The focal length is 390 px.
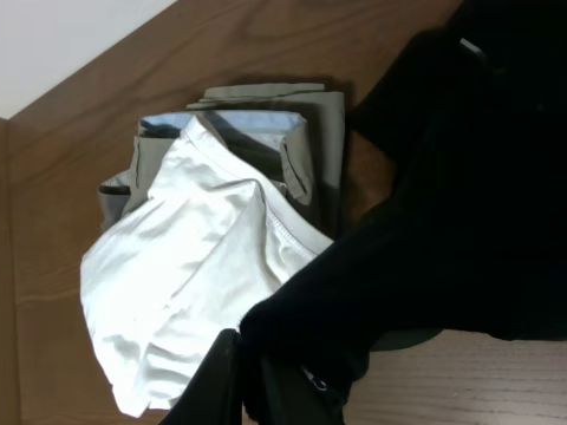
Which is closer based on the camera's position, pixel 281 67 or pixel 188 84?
pixel 281 67

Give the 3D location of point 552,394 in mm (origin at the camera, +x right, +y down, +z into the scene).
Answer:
(194, 133, 294)

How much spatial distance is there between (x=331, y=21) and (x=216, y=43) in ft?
0.483

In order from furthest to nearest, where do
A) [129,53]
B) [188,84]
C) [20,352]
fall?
[20,352] > [129,53] > [188,84]

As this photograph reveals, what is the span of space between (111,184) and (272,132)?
20.9cm

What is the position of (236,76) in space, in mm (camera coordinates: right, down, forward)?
(-55, -160, 446)

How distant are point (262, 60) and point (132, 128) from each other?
0.212 meters

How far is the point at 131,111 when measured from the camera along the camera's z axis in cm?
52.2

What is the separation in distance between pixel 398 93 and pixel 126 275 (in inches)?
11.34

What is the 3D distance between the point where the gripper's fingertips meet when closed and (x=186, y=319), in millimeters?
242

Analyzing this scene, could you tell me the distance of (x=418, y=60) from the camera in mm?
333

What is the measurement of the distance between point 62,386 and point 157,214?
1.293 feet

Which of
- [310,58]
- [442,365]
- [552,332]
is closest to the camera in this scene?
[552,332]

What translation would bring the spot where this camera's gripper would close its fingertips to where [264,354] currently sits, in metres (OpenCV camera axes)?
(0.005, -0.005, -0.018)

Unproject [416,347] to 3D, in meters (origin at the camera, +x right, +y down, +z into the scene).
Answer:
(0.112, 0.115, 0.335)

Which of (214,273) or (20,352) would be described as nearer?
(214,273)

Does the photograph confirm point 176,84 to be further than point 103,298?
Yes

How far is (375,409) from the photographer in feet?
1.137

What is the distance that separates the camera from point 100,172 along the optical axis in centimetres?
54.2

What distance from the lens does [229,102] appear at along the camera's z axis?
0.380m

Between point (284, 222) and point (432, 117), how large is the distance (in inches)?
5.81

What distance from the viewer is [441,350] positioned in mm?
328

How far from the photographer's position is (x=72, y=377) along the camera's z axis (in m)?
0.534

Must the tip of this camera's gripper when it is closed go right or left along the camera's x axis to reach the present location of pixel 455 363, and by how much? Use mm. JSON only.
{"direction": "right", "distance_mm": 148}

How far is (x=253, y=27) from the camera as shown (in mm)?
441

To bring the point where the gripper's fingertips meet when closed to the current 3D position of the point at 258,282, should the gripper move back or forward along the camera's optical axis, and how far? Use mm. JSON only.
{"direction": "forward", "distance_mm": 191}

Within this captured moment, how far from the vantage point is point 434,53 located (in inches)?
12.92
